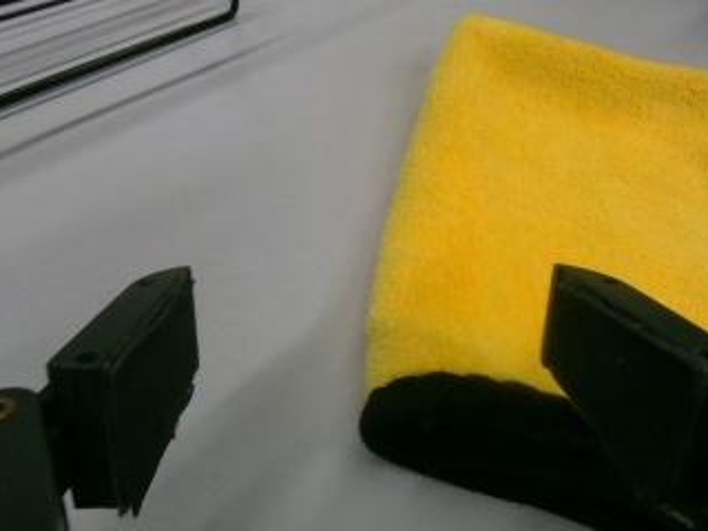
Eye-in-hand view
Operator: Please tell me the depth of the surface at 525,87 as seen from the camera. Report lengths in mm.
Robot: 210 mm
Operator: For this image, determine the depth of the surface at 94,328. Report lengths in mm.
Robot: 71 mm
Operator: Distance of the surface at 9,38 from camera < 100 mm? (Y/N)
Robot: N
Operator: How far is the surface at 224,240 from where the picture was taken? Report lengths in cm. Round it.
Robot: 17 cm
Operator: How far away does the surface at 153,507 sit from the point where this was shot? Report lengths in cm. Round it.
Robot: 12 cm
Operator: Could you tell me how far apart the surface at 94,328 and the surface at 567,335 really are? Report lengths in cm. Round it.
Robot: 8 cm
